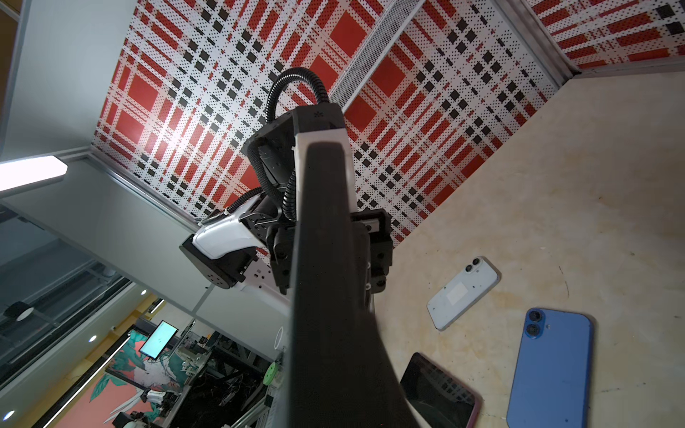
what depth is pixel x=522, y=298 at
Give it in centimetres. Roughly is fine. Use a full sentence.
The distance from the camera to pixel x=522, y=298 is 37 centimetres.
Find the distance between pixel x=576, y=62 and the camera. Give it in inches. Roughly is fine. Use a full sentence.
In this image, the depth of pixel x=576, y=62 is roughly 23 inches.
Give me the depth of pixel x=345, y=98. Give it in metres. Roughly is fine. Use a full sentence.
From the viewpoint of this photo, pixel x=345, y=98 is 0.63 metres away.
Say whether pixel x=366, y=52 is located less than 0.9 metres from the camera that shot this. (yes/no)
yes
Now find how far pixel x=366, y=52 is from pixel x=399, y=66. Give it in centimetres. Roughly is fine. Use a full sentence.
From pixel x=399, y=66 to pixel x=366, y=52 it is 10 centimetres.
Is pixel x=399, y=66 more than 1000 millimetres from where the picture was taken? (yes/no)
no
